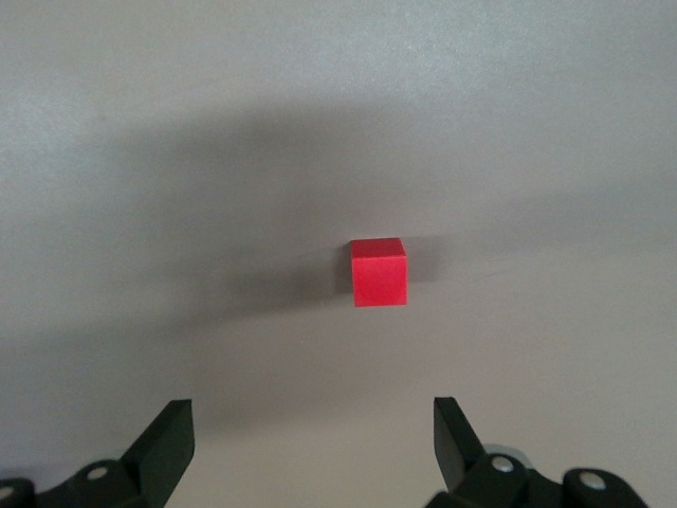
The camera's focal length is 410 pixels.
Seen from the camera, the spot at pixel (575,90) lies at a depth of 10.0 inches.
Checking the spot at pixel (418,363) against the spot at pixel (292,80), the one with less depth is the spot at pixel (292,80).
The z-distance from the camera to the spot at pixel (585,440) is 14.1 inches.
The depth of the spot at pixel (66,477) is 14.9 inches.
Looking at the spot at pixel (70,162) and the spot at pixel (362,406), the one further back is the spot at pixel (362,406).
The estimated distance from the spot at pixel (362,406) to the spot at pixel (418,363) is 2.5 inches.
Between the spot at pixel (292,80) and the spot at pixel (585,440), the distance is 15.0 inches.
